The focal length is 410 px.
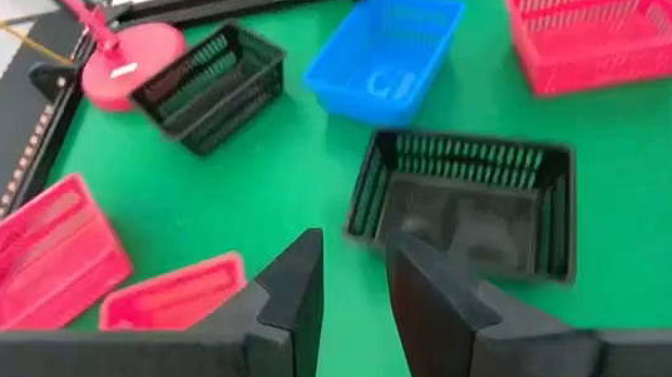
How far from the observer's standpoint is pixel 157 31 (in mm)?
547

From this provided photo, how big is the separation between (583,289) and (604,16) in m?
0.306

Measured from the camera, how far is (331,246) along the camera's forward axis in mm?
362

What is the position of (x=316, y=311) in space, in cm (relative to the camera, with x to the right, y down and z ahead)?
(-0.4, 2.6, 8.8)

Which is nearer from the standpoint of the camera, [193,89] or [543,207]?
[543,207]

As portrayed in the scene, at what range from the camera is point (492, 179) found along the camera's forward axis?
35.5 cm

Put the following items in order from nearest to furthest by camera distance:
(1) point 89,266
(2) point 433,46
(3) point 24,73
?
(1) point 89,266
(2) point 433,46
(3) point 24,73

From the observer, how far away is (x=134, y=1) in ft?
2.108

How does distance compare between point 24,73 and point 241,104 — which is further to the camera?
point 24,73

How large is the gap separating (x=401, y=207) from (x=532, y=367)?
324 mm

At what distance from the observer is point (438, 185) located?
0.372 meters

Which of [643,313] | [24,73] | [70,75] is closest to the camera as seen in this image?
[643,313]

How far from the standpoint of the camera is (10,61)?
2323mm

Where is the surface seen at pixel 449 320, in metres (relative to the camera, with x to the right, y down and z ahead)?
(0.019, 0.022, 0.068)

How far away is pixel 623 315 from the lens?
11.59 inches

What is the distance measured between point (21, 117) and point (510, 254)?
95.73 inches

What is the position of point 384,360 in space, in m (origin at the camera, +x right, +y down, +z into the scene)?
(0.036, 0.128, 0.306)

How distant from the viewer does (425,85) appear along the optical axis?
39.7 cm

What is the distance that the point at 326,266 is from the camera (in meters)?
0.353

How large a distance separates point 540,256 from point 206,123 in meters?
0.328

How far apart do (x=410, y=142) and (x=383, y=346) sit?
0.550 feet

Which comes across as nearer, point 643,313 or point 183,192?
point 643,313
